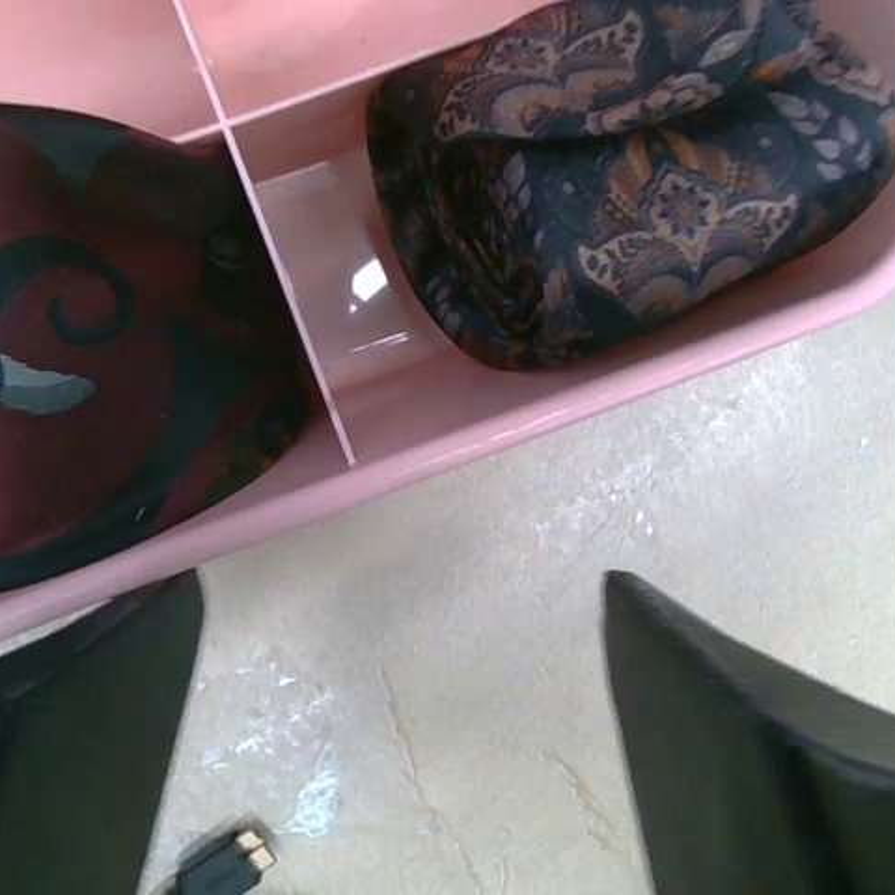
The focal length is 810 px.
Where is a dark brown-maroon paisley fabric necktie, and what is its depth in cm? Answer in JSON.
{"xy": [640, 148], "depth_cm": 12.1}
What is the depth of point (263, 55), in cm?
19.0
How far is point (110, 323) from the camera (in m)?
0.12
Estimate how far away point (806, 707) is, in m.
0.09
